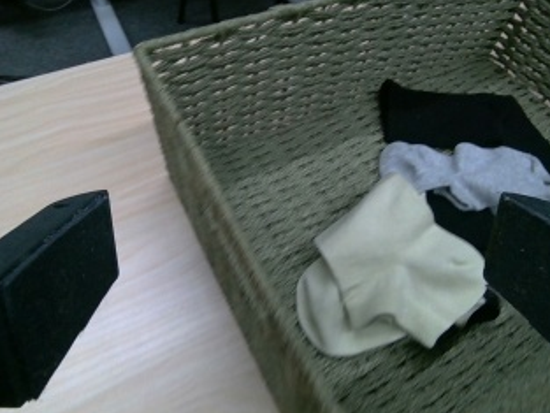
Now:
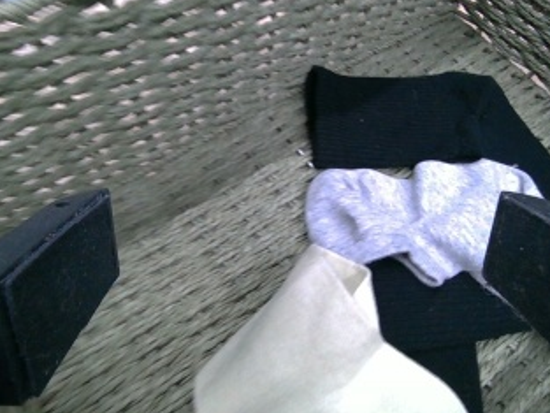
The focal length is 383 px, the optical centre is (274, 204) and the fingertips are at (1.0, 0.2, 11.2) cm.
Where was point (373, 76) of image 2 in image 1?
[427, 91]
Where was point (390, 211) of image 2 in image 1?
[438, 167]
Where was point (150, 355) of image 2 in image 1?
[279, 235]
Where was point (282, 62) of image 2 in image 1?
[368, 72]
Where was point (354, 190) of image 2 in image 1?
[414, 151]
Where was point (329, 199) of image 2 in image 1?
[397, 156]
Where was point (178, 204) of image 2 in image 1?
[294, 155]
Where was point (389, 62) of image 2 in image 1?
[438, 84]
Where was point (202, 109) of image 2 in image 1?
[316, 97]
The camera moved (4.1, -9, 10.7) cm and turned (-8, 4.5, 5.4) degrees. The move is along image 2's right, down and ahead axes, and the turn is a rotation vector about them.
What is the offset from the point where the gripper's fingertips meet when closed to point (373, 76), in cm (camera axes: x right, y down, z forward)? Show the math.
Same point in image 1: (427, 91)
Lens distortion: small
Without the rotation = (427, 91) rotated by (8, -4.5, -5.4) degrees = (386, 21)
Shift in y = 21 − 76 = -55 px
Pixels from centre = 21 − 204 = -183 px
Depth = (focal length × move down − pixels from centre × move ahead) ÷ shift = (383 × (-9) − (-183) × 10.7) ÷ (-55) = (-3447 − (-1958.1)) ÷ (-55) = -1488.9 ÷ (-55) = 27.1 cm
Right of the camera = (x − centre x) × depth ÷ focal length = (373 − 274) × 27.1 ÷ 383 = 7.0 cm
Down from the camera = (y − centre y) × depth ÷ focal length = (76 − 204) × 27.1 ÷ 383 = -9.1 cm
Offset = (right, down, depth) − fingertips = (7.0, -9.1, 27.1) − (1.0, 0.2, 11.2) = (6.0, -9.3, 15.9) cm
Is that point where the fingertips would close? no
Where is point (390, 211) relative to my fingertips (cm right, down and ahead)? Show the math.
Same point in image 1: (438, 167)
Lens distortion: small
Without the rotation = (438, 167) rotated by (8, -4.5, -5.4) degrees = (401, 100)
Shift in y = 100 − 211 = -111 px
Pixels from centre = 100 − 204 = -104 px
Depth = (focal length × move down − pixels from centre × move ahead) ÷ shift = (383 × (-9) − (-104) × 10.7) ÷ (-111) = (-3447 − (-1112.8)) ÷ (-111) = -2334.2 ÷ (-111) = 21.0 cm
Right of the camera = (x − centre x) × depth ÷ focal length = (390 − 274) × 21.0 ÷ 383 = 6.4 cm
Down from the camera = (y − centre y) × depth ÷ focal length = (211 − 204) × 21.0 ÷ 383 = 0.4 cm
Offset = (right, down, depth) − fingertips = (6.4, 0.4, 21.0) − (1.0, 0.2, 11.2) = (5.4, 0.2, 9.8) cm
Is that point where the fingertips would close? no
